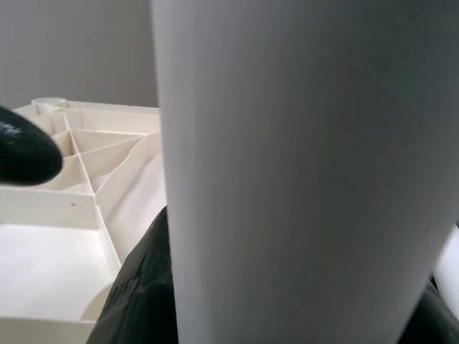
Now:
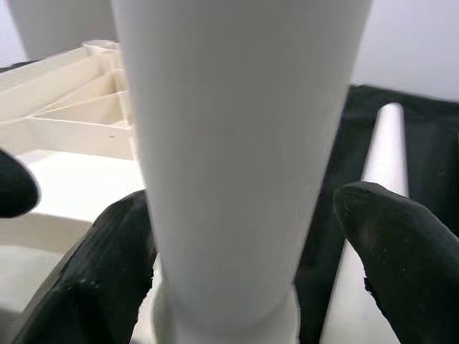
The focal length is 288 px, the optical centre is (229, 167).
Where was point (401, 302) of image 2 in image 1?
out of view
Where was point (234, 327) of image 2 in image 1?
out of view
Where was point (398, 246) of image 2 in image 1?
out of view
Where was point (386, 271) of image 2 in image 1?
on the gripper
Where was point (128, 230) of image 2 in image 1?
on the gripper
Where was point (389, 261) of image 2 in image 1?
on the gripper
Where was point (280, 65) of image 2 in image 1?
out of view
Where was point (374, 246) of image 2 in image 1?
on the gripper
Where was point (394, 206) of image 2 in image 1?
on the gripper
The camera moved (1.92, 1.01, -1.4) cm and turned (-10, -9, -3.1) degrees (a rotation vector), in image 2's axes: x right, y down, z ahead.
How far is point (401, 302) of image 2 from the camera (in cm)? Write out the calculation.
Match in image 1: out of view, so can't triangulate
Estimated depth: about 6.4 cm
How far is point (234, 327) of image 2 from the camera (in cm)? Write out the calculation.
Match in image 1: out of view, so can't triangulate
Estimated depth: about 6.9 cm
